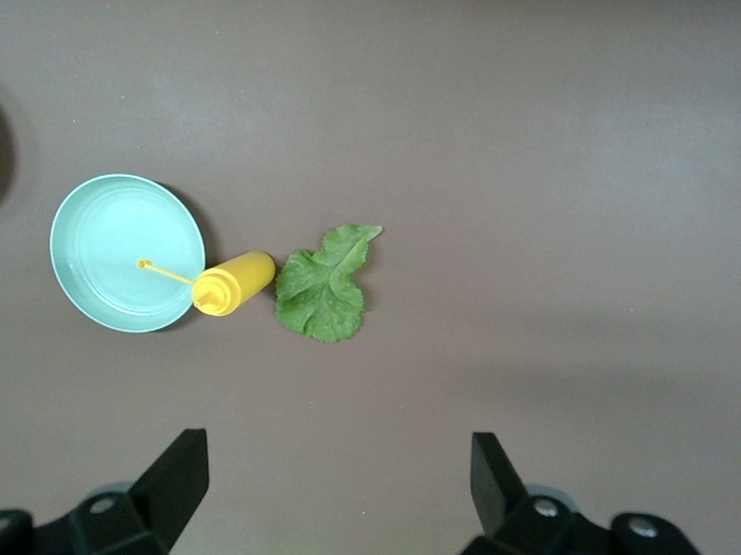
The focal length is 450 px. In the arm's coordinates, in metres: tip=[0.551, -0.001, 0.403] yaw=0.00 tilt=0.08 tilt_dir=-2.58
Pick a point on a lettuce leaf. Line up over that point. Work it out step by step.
Lettuce leaf: at (320, 305)
Going straight down, the gripper lands at: (383, 276)
Gap right in the image ≈ -0.079 m
Gap up in the image ≈ -0.036 m
Image right, in the arm's axes = (cos(yaw), sin(yaw)) = (cos(0.00), sin(0.00)) = (1.000, 0.000)
Image up, in the arm's axes = (-sin(yaw), cos(yaw)) = (0.000, 1.000)
Move = gap right · image right + gap up · image up = -0.079 · (1.000, 0.000) + (-0.036) · (0.000, 1.000) = (-0.079, -0.036) m
Target = tip + move = (0.551, -0.001) + (-0.079, -0.036) = (0.472, -0.037) m
Distance to move = √((-0.079)² + (-0.036)²) = 0.087 m
Lined up to begin with (within 0.02 m)? 0.087 ≥ 0.02, so no
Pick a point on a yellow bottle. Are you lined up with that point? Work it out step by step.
Yellow bottle: at (227, 283)
Going straight down, the gripper lands at: (383, 276)
Gap right in the image ≈ -0.142 m
Gap up in the image ≈ 0.016 m
Image right, in the arm's axes = (cos(yaw), sin(yaw)) = (cos(0.00), sin(0.00)) = (1.000, 0.000)
Image up, in the arm's axes = (-sin(yaw), cos(yaw)) = (0.000, 1.000)
Move = gap right · image right + gap up · image up = -0.142 · (1.000, 0.000) + 0.016 · (0.000, 1.000) = (-0.142, 0.016) m
Target = tip + move = (0.551, -0.001) + (-0.142, 0.016) = (0.409, 0.015) m
Distance to move = √((-0.142)² + 0.016²) = 0.143 m
Lined up (within 0.02 m)? 0.143 ≥ 0.02, so no
